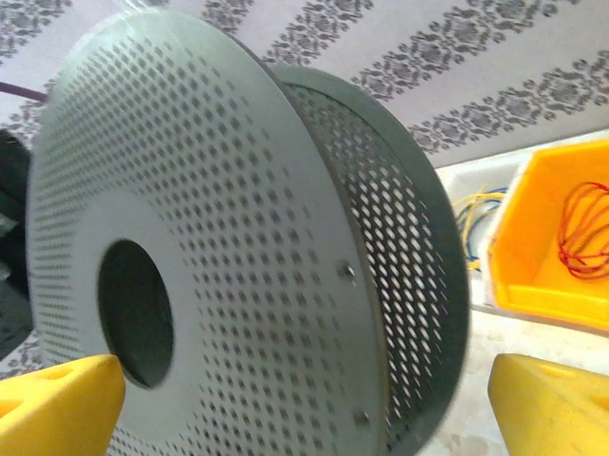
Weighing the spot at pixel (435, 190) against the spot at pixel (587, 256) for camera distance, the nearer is the spot at pixel (435, 190).
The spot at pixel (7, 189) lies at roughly 26 cm from the camera.
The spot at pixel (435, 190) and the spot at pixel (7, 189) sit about 29 cm from each other.
